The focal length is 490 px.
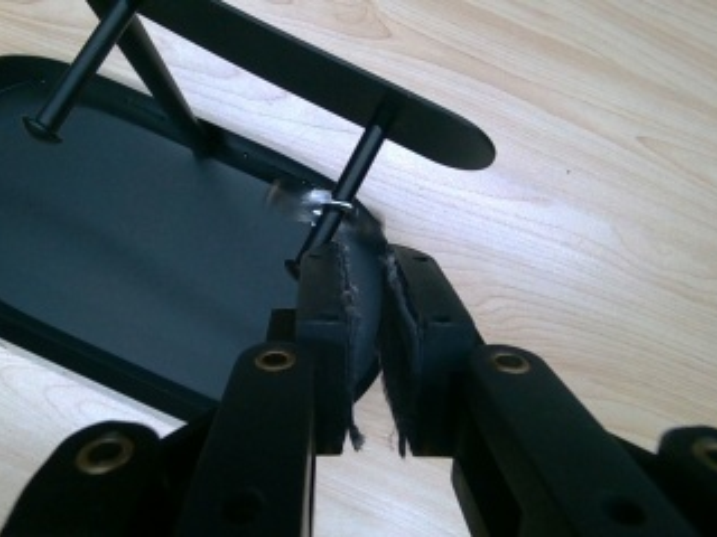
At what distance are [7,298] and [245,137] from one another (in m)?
0.171

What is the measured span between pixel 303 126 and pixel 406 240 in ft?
0.311

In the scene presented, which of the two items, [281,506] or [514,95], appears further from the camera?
[514,95]

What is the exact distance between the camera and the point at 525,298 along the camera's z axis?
309 millimetres

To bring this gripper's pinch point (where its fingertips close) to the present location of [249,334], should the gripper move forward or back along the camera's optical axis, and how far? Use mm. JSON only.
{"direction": "forward", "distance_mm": 175}

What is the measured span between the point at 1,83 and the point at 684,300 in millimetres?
441

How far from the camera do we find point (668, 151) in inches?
12.88

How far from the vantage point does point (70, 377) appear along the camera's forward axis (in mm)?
275

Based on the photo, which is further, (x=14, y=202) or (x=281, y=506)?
(x=14, y=202)

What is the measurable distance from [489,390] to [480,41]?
0.305 m

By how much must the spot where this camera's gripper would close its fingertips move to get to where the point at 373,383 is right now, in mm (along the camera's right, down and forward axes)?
(8, 62, 180)

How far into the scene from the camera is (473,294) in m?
0.305

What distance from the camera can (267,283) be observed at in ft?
0.956

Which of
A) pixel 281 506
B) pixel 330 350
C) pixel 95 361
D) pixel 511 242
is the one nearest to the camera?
pixel 281 506

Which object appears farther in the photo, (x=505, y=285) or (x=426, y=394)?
(x=505, y=285)

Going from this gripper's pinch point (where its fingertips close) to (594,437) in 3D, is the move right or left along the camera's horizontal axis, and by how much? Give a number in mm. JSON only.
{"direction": "right", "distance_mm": 27}

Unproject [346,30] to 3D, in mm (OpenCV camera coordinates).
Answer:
(-8, -152, 309)

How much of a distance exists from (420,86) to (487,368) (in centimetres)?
27.3

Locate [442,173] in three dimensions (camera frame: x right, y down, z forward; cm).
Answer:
(5.2, -6.0, 30.9)

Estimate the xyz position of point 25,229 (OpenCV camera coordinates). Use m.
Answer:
(-0.200, -0.024, 0.278)

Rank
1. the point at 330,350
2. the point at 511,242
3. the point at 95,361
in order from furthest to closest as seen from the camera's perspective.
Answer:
the point at 511,242 > the point at 95,361 > the point at 330,350

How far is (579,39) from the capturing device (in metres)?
0.326

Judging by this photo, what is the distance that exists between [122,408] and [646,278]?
33.2 cm

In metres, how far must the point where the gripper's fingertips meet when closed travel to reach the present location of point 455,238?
0.204

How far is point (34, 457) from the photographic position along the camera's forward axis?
0.269m

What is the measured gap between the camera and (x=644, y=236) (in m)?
0.321

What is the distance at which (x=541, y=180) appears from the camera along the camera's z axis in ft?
1.036
